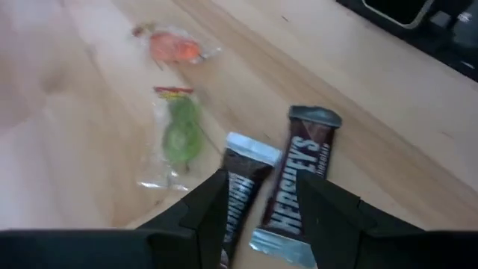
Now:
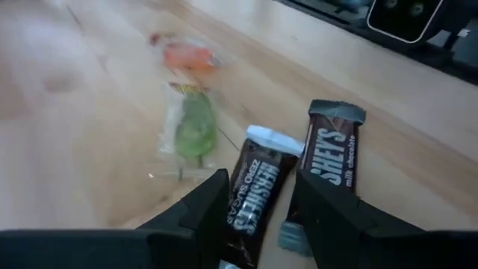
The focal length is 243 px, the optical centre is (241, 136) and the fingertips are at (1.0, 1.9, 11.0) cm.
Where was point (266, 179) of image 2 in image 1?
[240, 192]
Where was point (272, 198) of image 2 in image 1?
[246, 210]
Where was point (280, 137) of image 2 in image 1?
[258, 145]
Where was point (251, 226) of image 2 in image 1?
[226, 235]
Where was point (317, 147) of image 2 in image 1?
[290, 157]
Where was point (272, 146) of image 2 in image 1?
[249, 155]
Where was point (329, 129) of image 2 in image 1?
[304, 137]
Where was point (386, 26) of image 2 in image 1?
[381, 5]
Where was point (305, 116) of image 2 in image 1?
[285, 119]
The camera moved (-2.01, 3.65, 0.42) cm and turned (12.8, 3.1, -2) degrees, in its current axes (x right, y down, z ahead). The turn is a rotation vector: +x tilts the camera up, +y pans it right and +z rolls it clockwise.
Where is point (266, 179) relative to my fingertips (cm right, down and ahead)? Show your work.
In image 1: (240, 192)
Lens distortion: small
With the camera's turn undone = (240, 192) rotated by (-12.8, -3.1, 2) degrees = (223, 253)
Parallax in y = 253 - 179 = 74 px
Pixels from centre = 253 - 136 = 117 px
Depth = (focal length * move down - pixels from centre * move ahead) / parallax = (243 * 3.65 - 117 * 0.42) / 74 = (886.95 - 49.14) / 74 = 837.81 / 74 = 11.3 cm
Right of the camera = (x - centre x) * depth / focal length = (266 - 241) * 11.3 / 243 = 1.2 cm
Down from the camera = (y - centre y) * depth / focal length = (179 - 136) * 11.3 / 243 = 2.0 cm
From the fingertips = (right, down, depth) - fingertips = (1.2, 2.0, 11.3) - (1.0, 1.9, 11.0) = (0.2, 0.1, 0.3) cm
Would the fingertips close on that exact spot? yes
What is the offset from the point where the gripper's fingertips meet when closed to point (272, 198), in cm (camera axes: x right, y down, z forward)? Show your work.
In image 1: (246, 210)
Lens distortion: small
With the camera's turn undone = (246, 210) rotated by (-12.8, -3.1, 2) degrees = (229, 275)
Parallax in y = 275 - 198 = 77 px
Pixels from centre = 275 - 136 = 139 px
Depth = (focal length * move down - pixels from centre * move ahead) / parallax = (243 * 3.65 - 139 * 0.42) / 77 = (886.95 - 58.38) / 77 = 828.57 / 77 = 10.8 cm
Right of the camera = (x - centre x) * depth / focal length = (272 - 241) * 10.8 / 243 = 1.4 cm
Down from the camera = (y - centre y) * depth / focal length = (198 - 136) * 10.8 / 243 = 2.8 cm
From the fingertips = (right, down, depth) - fingertips = (1.4, 2.8, 10.8) - (1.0, 1.9, 11.0) = (0.4, 0.9, -0.2) cm
Would the fingertips close on that exact spot? yes
